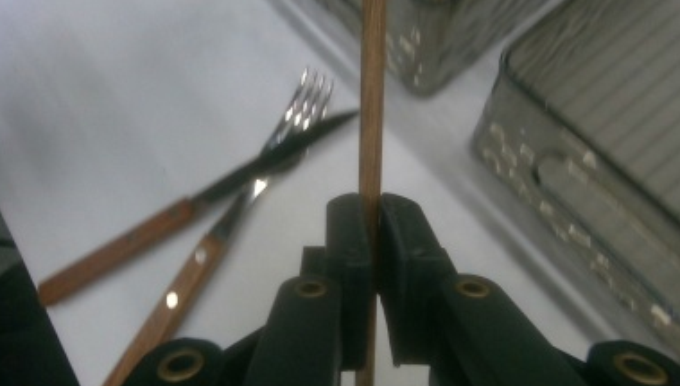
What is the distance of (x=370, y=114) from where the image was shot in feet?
0.290

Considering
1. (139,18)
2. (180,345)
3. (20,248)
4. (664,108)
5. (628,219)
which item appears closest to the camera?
(180,345)

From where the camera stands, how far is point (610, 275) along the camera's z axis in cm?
17.0

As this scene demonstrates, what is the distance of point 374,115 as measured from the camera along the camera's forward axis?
88mm

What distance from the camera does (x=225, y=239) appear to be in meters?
0.203

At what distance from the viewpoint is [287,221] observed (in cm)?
21.0

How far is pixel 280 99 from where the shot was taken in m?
0.228

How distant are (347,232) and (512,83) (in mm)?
92

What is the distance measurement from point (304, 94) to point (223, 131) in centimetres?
5.2

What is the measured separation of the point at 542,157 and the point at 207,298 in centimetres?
17.3

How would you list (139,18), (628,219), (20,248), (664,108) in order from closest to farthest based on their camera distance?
(628,219) → (664,108) → (20,248) → (139,18)

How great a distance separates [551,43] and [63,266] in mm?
278

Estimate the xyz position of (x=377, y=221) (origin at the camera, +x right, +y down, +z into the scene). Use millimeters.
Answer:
(9, 7, 89)

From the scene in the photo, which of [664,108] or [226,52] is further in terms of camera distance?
[226,52]

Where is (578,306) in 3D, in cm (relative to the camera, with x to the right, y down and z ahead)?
(11.1, 5.3, 18.2)

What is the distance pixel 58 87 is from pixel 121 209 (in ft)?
0.330

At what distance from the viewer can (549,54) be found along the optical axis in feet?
0.617

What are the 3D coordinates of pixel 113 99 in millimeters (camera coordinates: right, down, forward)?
(-143, -59, 244)

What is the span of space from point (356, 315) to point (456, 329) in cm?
1.8

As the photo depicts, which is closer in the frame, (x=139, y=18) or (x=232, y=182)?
(x=232, y=182)

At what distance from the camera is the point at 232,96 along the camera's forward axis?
23.3 centimetres

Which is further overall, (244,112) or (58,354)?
(58,354)

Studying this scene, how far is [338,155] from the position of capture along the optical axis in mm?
215
